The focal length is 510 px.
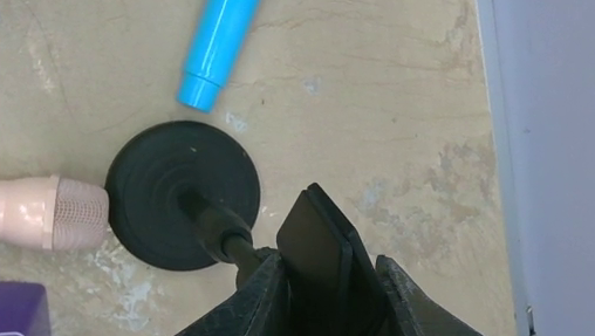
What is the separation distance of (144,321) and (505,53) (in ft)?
1.321

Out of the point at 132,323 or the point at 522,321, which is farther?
the point at 522,321

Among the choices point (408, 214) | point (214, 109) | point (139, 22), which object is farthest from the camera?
point (408, 214)

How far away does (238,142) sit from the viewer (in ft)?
1.305

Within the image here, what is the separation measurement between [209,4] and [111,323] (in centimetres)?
23.9

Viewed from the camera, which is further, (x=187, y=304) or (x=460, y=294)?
(x=460, y=294)

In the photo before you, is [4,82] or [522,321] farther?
[522,321]

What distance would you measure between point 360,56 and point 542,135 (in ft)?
0.663

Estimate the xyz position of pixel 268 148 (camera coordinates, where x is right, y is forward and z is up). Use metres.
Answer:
(-0.022, 0.407, 0.015)

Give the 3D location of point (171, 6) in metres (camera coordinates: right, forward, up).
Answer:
(-0.086, 0.369, 0.111)

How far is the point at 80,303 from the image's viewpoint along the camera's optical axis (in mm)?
366

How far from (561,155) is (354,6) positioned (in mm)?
241

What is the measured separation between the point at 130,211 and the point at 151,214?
0.014m

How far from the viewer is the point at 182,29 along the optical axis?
1.224ft

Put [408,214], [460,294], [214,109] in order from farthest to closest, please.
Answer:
[460,294], [408,214], [214,109]

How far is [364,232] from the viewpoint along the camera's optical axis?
0.451m

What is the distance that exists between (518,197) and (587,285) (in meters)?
0.111

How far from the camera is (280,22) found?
40.0cm

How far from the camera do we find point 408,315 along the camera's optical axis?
94mm

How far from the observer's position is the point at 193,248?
1.238 feet

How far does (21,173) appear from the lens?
34.4 centimetres

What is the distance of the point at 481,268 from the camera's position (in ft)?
1.685

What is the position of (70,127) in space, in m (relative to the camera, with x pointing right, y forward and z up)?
(-0.150, 0.353, 0.026)
